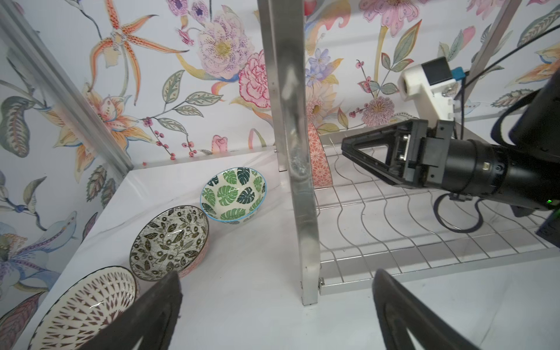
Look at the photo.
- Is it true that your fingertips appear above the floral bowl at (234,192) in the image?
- No.
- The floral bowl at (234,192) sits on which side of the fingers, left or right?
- Left.
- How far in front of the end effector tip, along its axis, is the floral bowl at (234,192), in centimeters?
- 28.5cm.
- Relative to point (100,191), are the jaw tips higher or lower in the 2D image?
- Lower.
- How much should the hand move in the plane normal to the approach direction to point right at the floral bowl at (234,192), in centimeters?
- 9.0cm to the left / 13.6cm down.
